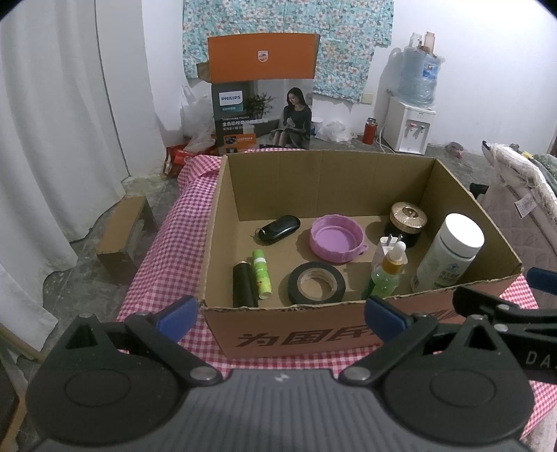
Depth-wise, the surface at x=277, y=70 or the surface at x=324, y=268: which comes first?
Measured from the camera, the closer of the surface at x=277, y=70 and the surface at x=324, y=268 is the surface at x=324, y=268.
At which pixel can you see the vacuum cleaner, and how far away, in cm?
I can't tell, because I don't see any vacuum cleaner.
What depth does the camera see the surface at x=347, y=255 at?
From the lens, the surface at x=347, y=255 is about 32.4 cm away.
Find the distance between the black key fob and the camera.
In camera coordinates, the black key fob has a depth of 36.2 cm.
At what distance from the camera does the purple lid appear?
The distance from the camera to the purple lid is 35.4 cm.
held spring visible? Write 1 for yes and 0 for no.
0
